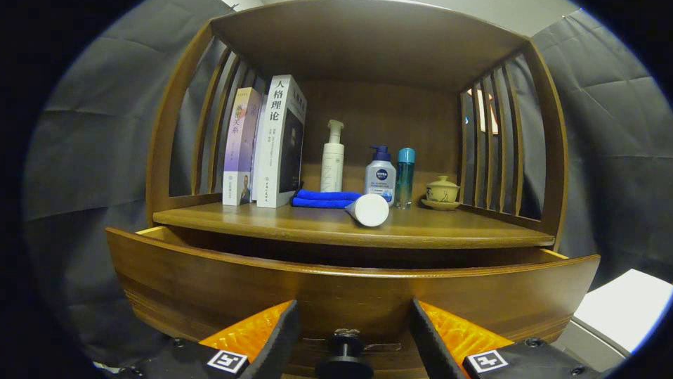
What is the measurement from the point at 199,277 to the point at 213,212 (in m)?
0.16

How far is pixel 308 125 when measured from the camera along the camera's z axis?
566mm

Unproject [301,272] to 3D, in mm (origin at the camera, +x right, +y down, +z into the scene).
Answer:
(-24, 60, 136)

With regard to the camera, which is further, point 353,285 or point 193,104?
point 193,104

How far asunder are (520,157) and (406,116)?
0.33 meters

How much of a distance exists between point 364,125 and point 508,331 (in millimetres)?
555

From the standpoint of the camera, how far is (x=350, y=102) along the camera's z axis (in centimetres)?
56.4

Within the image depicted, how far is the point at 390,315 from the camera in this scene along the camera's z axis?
13.2 centimetres

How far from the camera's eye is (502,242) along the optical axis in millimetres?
200

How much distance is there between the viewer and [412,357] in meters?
0.13

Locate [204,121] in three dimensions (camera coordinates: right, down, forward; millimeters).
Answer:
(-225, -137, 331)

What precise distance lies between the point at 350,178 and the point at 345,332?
454 mm

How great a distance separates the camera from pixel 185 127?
0.69m

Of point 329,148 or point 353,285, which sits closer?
point 353,285

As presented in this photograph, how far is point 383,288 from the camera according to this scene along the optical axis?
5.21 inches

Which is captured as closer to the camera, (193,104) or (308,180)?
(308,180)

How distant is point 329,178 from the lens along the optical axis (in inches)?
17.95

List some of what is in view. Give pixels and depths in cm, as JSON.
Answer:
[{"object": "wooden cabinet", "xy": [355, 163], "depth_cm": 56.1}]
